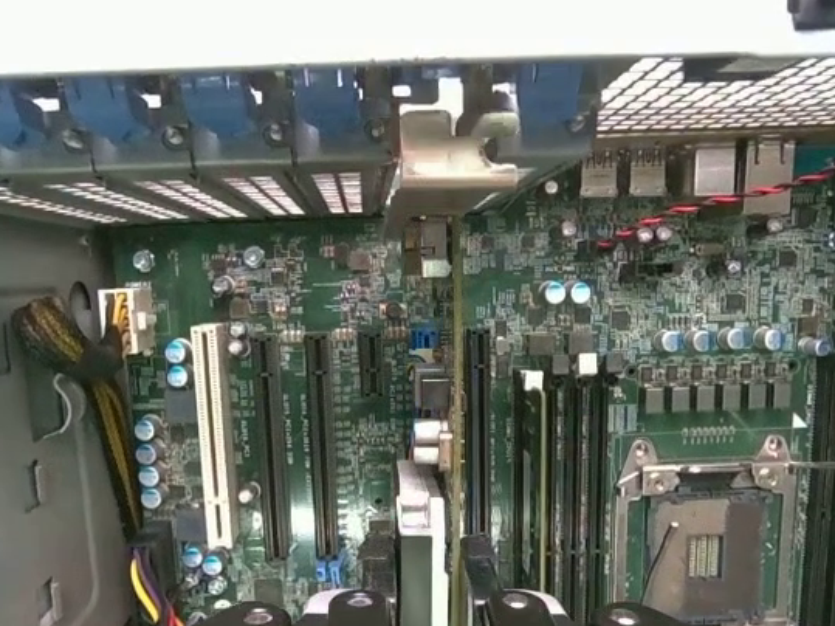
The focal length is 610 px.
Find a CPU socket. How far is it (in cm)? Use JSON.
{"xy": [700, 540], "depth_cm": 25.3}
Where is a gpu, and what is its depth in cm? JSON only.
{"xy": [419, 586], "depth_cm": 14.0}
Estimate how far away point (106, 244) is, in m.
0.23
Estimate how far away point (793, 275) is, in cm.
24.1
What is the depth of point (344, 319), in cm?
23.7
